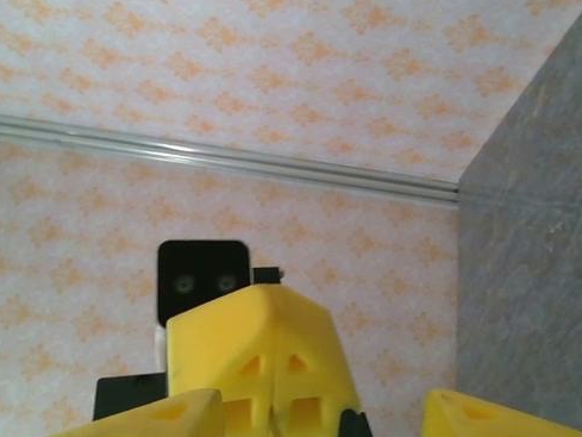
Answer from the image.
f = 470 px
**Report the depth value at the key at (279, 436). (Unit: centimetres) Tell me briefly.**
It's 11.7 cm away.

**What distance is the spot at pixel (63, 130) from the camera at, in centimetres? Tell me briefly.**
Somewhere near 88.8 cm.

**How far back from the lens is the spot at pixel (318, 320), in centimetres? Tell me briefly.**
Depth: 12.5 cm.

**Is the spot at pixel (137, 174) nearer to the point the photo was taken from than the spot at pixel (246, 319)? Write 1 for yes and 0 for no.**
0

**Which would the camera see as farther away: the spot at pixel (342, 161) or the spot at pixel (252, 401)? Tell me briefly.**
I'd go with the spot at pixel (342, 161).

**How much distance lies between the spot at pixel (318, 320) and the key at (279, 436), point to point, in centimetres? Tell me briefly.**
It's about 3.1 cm.

